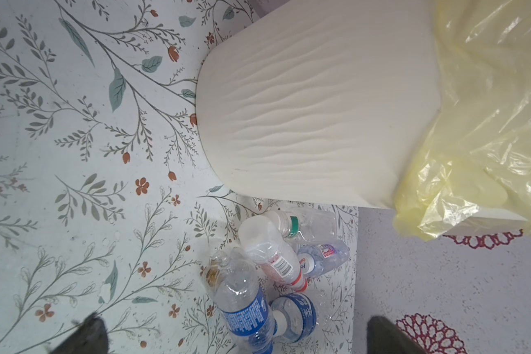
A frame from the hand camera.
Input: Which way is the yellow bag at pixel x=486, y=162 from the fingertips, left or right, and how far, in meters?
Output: right 0.16 meters
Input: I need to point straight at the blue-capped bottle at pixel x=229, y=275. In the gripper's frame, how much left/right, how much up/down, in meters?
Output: left 0.01 meters, down 0.15 meters
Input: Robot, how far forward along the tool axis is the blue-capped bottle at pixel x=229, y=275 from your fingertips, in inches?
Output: 7 inches
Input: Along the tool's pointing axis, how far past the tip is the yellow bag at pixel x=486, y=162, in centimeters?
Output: 10 centimeters
